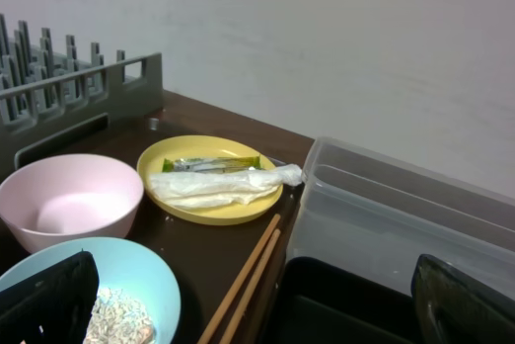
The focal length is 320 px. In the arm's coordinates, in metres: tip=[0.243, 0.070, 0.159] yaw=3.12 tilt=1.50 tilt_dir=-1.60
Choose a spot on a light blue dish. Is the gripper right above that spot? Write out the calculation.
Light blue dish: pixel (133, 270)
Going straight down, the gripper lands: below the picture
Gap right in the picture ~ -0.072 m
Gap up in the picture ~ 0.110 m
Picture right, in the arm's axes = (cos(yaw), sin(yaw)) = (cos(3.12), sin(3.12)) = (-1.000, 0.022)
Picture up, in the arm's axes = (-sin(yaw), cos(yaw)) = (-0.022, -1.000)
Move = gap right * picture right + gap up * picture up = -0.072 * (-1.000, 0.022) + 0.110 * (-0.022, -1.000) = (0.070, -0.112) m
Target = tip + move = (0.243, 0.070) + (0.070, -0.112) = (0.313, -0.042) m
Length of the move = sqrt(0.070**2 + (-0.112)**2) = 0.132 m
Lined up (within 0.02 m)? 0.132 >= 0.02, so no
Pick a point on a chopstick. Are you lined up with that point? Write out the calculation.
Chopstick: pixel (246, 270)
Going straight down, the gripper lands: below the picture
Gap right in the picture ~ 0.020 m
Gap up in the picture ~ 0.156 m
Picture right, in the arm's axes = (cos(yaw), sin(yaw)) = (cos(3.12), sin(3.12)) = (-1.000, 0.022)
Picture up, in the arm's axes = (-sin(yaw), cos(yaw)) = (-0.022, -1.000)
Move = gap right * picture right + gap up * picture up = 0.020 * (-1.000, 0.022) + 0.156 * (-0.022, -1.000) = (-0.023, -0.156) m
Target = tip + move = (0.243, 0.070) + (-0.023, -0.156) = (0.220, -0.086) m
Length of the move = sqrt((-0.023)**2 + (-0.156)**2) = 0.158 m
Lined up (within 0.02 m)? 0.158 >= 0.02, so no
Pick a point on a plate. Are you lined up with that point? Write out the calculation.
Plate: pixel (190, 145)
Going straight down, the gripper lands: below the picture
Gap right in the picture ~ -0.072 m
Gap up in the picture ~ 0.372 m
Picture right, in the arm's axes = (cos(yaw), sin(yaw)) = (cos(3.12), sin(3.12)) = (-1.000, 0.022)
Picture up, in the arm's axes = (-sin(yaw), cos(yaw)) = (-0.022, -1.000)
Move = gap right * picture right + gap up * picture up = -0.072 * (-1.000, 0.022) + 0.372 * (-0.022, -1.000) = (0.064, -0.374) m
Target = tip + move = (0.243, 0.070) + (0.064, -0.374) = (0.307, -0.304) m
Length of the move = sqrt(0.064**2 + (-0.374)**2) = 0.379 m
Lined up (within 0.02 m)? 0.379 >= 0.02, so no
